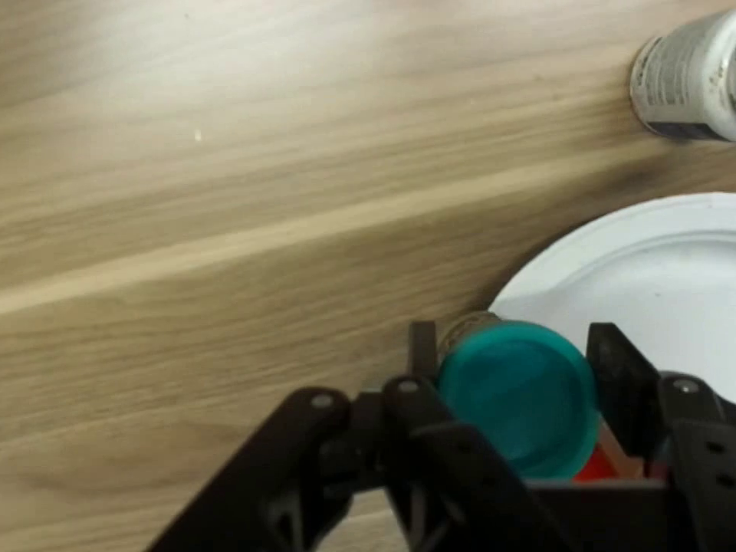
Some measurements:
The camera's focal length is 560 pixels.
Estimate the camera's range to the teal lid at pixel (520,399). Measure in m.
I'd estimate 0.161 metres.
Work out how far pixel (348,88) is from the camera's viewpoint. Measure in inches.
9.6 inches or so.
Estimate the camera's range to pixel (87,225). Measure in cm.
Somewhere near 26.5 centimetres.
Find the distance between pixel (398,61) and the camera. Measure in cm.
Maybe 23.9 centimetres.
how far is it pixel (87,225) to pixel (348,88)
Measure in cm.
13.3 centimetres
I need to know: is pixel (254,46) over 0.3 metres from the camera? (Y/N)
N
